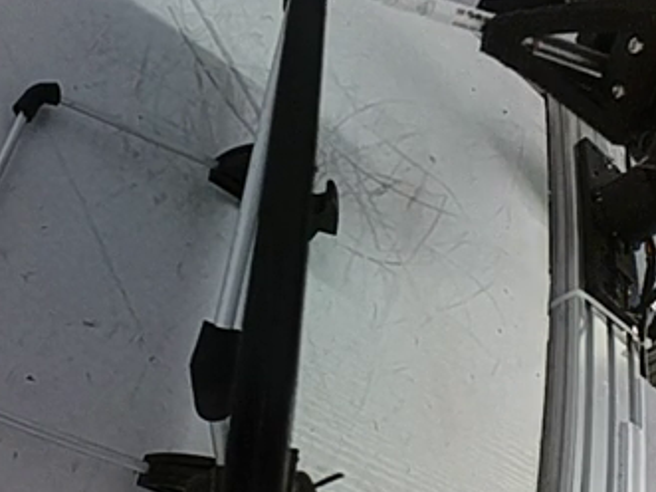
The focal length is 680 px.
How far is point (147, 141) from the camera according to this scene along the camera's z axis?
32.5 centimetres

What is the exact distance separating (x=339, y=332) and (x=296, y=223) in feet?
0.873

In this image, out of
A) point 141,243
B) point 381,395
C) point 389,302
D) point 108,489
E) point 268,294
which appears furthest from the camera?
point 389,302

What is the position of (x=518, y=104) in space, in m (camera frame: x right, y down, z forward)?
(0.182, -0.130, 0.615)

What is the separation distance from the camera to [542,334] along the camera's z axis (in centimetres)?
46.2

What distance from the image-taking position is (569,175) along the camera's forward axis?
0.584m

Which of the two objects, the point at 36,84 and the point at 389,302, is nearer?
the point at 36,84

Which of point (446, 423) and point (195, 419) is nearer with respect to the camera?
point (195, 419)

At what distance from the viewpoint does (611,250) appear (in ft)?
1.804

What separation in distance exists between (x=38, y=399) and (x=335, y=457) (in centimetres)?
14.0

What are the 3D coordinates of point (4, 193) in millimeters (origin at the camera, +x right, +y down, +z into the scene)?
(-137, -20, 263)

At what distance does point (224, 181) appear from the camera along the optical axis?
33.9 cm

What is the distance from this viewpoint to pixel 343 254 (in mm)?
375

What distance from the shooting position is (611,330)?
500mm

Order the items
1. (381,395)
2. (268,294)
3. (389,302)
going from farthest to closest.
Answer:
(389,302) → (381,395) → (268,294)

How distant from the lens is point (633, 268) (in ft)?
1.855

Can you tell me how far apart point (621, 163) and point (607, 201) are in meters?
0.117

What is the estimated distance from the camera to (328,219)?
1.198 feet

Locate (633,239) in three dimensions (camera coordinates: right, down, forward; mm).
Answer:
(268, 0, 555)

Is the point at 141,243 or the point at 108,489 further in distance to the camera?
the point at 141,243

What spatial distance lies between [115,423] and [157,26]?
229mm

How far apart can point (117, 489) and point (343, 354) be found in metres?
0.140

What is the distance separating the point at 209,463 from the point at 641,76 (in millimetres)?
235
